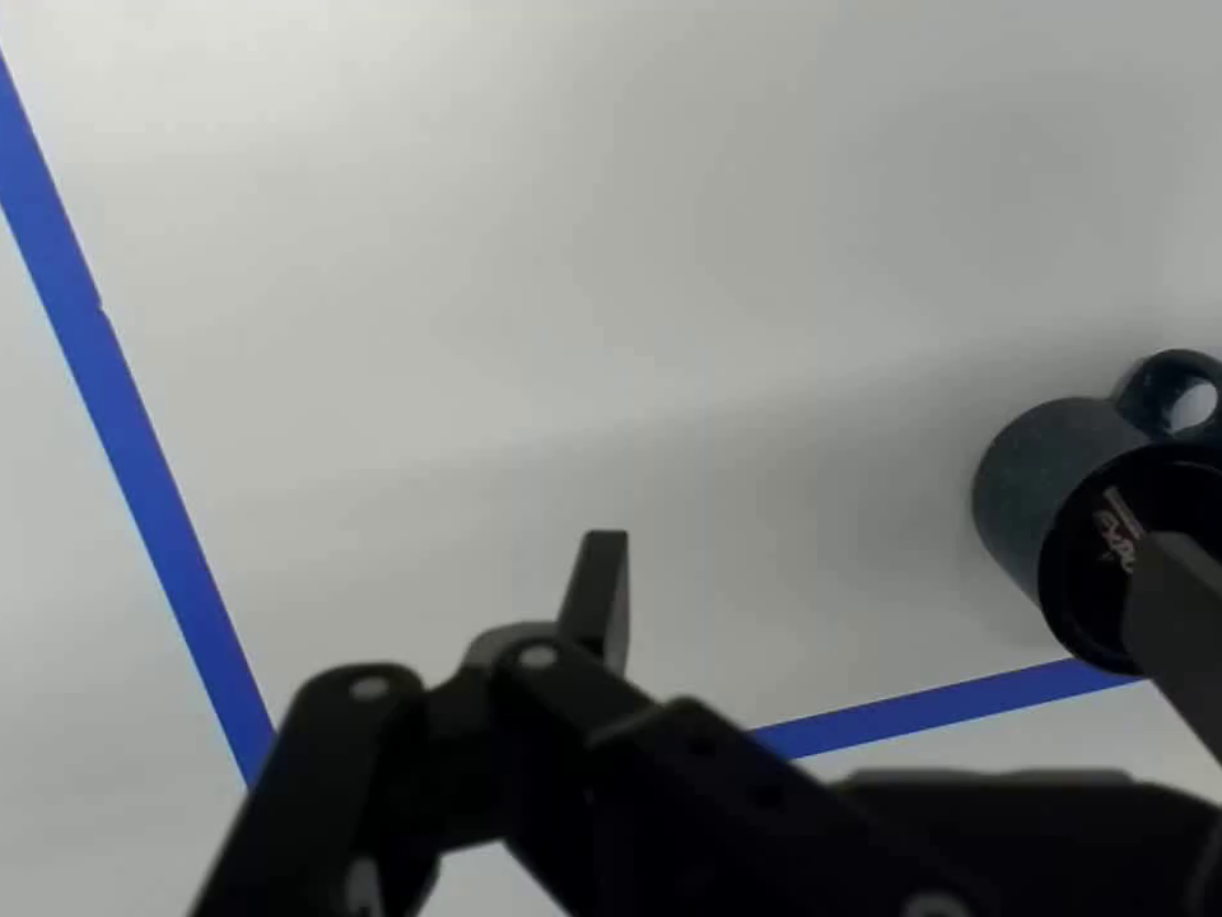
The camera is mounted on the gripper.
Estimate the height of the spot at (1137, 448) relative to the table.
It's 7.8 cm up.

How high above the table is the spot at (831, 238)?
It's 0.0 cm up.

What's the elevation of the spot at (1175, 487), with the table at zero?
Its height is 5.3 cm.

